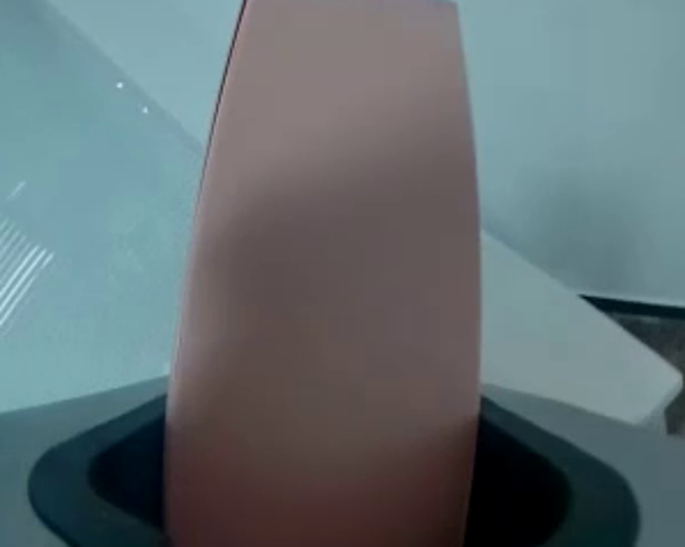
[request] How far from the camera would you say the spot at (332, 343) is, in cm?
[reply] 8.4 cm
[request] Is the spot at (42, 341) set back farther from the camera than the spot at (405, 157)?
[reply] yes
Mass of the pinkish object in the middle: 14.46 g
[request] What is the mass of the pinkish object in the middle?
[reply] The pinkish object has a mass of 14.46 g.
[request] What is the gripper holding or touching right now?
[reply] It appears to be holding a smooth, flat pinkish-brown object.
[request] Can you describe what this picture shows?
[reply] A smooth pinkish object stands upright in front of the camera between dark gripper parts, with pale blue-green surfaces and a white flat piece behind it.
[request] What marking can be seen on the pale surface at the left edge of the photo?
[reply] A set of thin, light parallel lines.
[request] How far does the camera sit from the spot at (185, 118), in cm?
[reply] 87.1 cm
